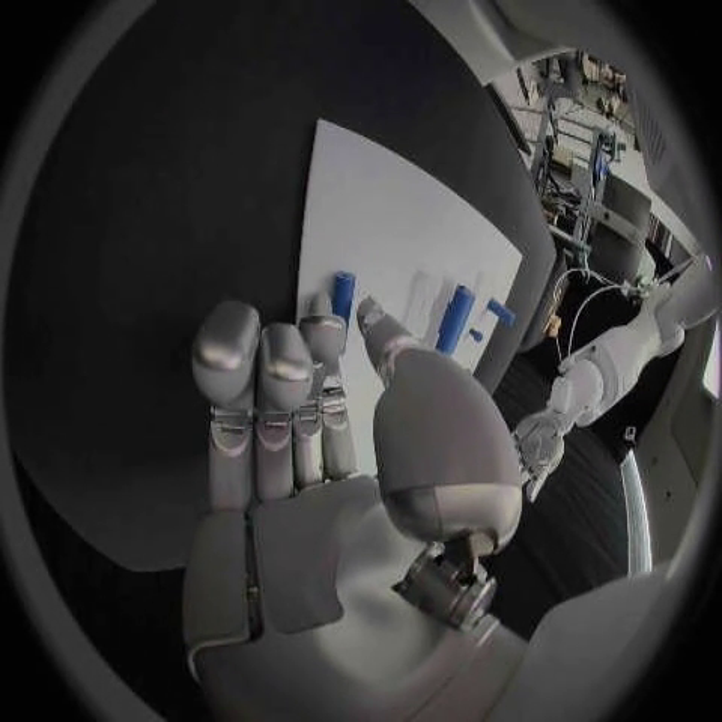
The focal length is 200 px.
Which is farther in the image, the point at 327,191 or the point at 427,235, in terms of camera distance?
the point at 427,235

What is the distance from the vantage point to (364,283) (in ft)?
0.486

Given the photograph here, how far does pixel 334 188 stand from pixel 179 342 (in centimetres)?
12.6

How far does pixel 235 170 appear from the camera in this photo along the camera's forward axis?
0.078 metres

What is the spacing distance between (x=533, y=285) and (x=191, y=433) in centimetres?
68.4

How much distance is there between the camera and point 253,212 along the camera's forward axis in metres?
0.094

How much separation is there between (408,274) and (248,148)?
0.138 metres

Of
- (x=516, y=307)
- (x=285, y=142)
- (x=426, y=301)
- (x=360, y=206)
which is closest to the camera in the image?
(x=285, y=142)

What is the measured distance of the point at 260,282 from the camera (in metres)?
0.116

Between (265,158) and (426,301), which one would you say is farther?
(426,301)

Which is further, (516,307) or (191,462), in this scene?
(516,307)

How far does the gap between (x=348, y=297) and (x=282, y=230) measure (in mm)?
53

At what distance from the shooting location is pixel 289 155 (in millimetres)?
87

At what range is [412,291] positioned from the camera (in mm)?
177

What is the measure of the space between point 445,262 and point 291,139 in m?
0.159

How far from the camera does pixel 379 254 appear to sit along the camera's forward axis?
14.2 centimetres

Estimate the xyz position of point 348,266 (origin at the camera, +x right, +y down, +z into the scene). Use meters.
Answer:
(-0.005, -0.051, 0.135)

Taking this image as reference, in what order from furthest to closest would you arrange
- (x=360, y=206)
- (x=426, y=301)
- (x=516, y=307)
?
(x=516, y=307) > (x=426, y=301) > (x=360, y=206)

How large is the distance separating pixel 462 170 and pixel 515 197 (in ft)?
0.457

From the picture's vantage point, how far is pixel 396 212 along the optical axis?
0.429ft

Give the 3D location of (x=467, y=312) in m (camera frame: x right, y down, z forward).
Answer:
(0.112, -0.038, 0.183)

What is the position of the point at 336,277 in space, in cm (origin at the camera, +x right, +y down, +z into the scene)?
(-1.2, -4.2, 12.6)

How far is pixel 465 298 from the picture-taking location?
0.176 m
